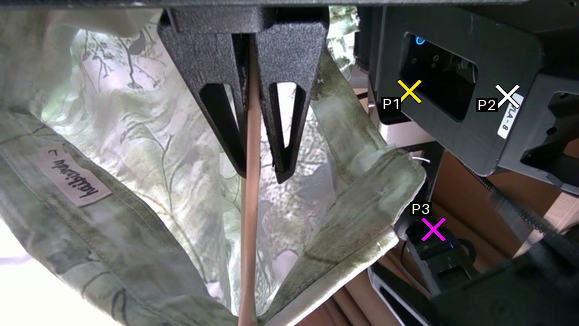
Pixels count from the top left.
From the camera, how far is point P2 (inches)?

9.9 inches

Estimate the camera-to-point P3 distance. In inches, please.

22.0 inches

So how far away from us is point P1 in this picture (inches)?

16.0 inches

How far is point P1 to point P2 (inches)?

6.4 inches

